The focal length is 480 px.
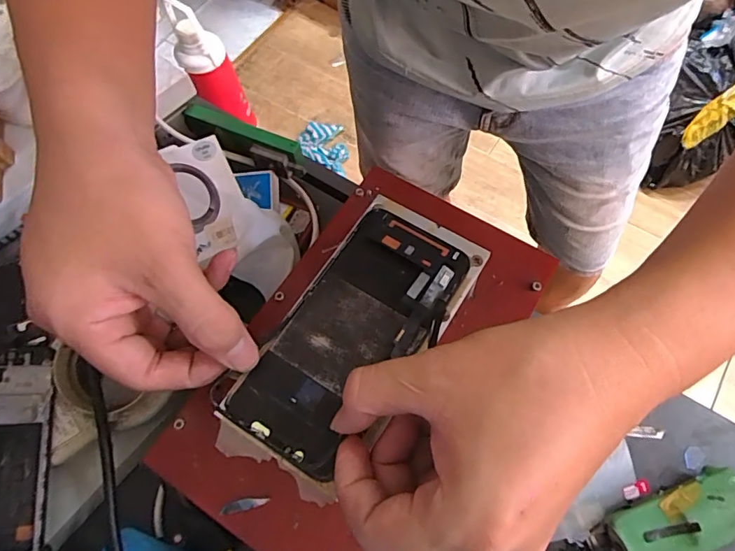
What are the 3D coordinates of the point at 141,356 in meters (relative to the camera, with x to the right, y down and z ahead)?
(-0.110, 0.040, 0.242)

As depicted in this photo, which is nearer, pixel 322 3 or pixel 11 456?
pixel 11 456

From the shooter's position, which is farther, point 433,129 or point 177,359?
point 433,129

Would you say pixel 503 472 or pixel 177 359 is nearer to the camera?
pixel 503 472

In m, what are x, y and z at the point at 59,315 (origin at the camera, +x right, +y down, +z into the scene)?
(-0.132, 0.017, 0.217)

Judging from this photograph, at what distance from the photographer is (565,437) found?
169 millimetres

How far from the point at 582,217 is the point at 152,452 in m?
0.559

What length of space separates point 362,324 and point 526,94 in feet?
1.055

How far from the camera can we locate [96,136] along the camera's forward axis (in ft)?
0.732

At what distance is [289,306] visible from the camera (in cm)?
33.2

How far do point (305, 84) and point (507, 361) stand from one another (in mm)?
1516

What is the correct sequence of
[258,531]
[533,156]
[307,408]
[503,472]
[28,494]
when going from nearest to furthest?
[503,472], [307,408], [258,531], [28,494], [533,156]

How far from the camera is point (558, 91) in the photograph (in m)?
0.454

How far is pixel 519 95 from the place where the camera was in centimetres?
45.9

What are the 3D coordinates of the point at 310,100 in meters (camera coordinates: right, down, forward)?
(-0.173, -0.550, 1.515)

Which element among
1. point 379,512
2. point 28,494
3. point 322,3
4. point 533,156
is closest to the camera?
point 379,512

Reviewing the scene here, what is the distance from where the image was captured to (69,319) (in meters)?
0.218

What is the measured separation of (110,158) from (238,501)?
200 millimetres

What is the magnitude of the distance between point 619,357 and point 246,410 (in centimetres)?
18.1

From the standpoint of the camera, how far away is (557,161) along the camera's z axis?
0.553 m

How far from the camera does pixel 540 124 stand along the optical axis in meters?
0.518

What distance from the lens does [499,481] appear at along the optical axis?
163 mm

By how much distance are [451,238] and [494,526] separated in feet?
0.548
